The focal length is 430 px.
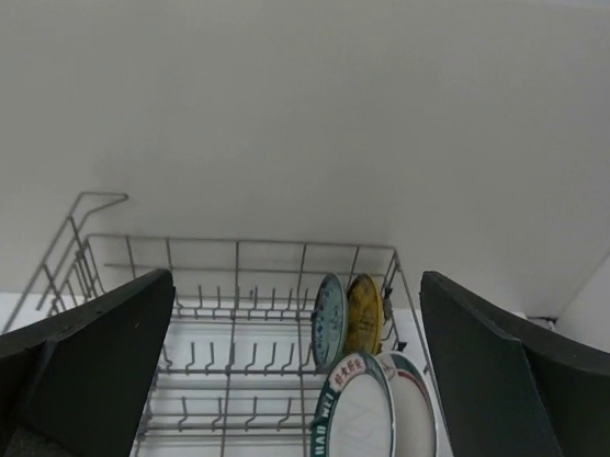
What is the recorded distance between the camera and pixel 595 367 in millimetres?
66

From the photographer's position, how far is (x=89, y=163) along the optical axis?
589 millimetres

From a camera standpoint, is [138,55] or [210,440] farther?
[210,440]

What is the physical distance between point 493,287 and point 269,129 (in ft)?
1.69

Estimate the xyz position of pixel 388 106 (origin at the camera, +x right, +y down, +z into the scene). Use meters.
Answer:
(0.108, -0.156, 0.550)

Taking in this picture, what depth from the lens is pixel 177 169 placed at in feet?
1.97

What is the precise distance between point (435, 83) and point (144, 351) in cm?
50.5

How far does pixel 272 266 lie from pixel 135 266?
0.23 metres

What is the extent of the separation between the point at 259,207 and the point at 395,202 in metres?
0.21

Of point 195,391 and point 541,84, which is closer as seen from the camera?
point 541,84

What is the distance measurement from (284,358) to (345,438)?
0.18 metres

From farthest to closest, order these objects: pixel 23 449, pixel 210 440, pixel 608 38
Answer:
pixel 210 440 → pixel 608 38 → pixel 23 449

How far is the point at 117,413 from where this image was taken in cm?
11.0

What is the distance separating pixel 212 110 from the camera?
544 millimetres

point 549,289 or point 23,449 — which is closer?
point 23,449

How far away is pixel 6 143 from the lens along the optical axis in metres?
0.56

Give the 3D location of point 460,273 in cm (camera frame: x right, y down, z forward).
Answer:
(27.7, 8.0, 76.3)

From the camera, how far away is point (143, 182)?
612mm

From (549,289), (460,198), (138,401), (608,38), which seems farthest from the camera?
(549,289)

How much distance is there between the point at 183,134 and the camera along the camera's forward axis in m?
0.56

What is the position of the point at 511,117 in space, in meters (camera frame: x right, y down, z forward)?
(0.275, -0.148, 0.565)

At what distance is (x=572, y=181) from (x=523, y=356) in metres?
0.68

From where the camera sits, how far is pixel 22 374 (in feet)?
0.24
